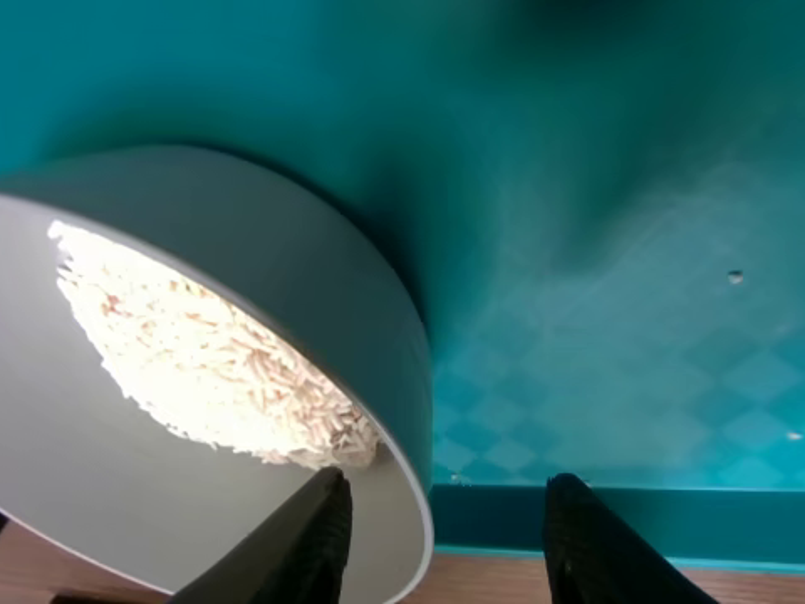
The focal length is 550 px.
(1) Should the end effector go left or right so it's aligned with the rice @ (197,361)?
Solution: left
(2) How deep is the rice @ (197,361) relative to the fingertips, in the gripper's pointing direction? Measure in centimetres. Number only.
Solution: 4.3
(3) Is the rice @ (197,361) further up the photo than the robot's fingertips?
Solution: yes
